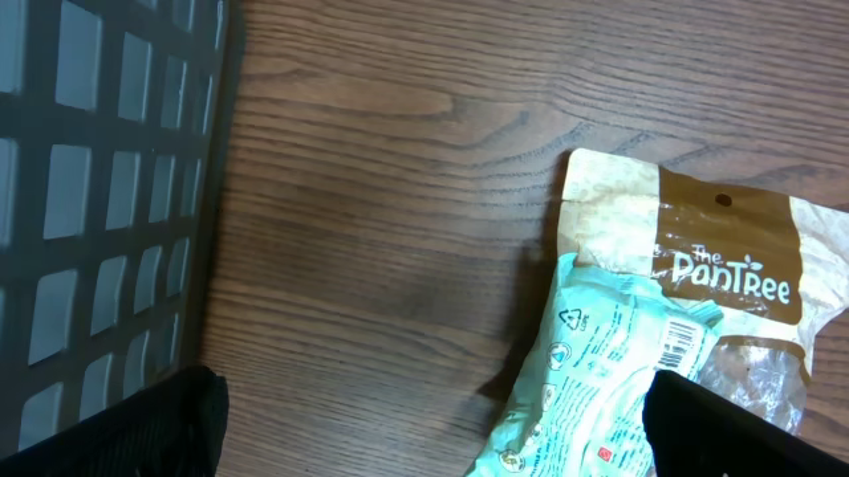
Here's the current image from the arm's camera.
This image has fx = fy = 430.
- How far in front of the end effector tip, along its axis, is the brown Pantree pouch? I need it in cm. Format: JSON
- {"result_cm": 10.4}
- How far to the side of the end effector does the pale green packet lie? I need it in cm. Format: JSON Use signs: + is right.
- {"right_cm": 8.1}
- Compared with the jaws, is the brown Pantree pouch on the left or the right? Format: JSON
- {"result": "right"}
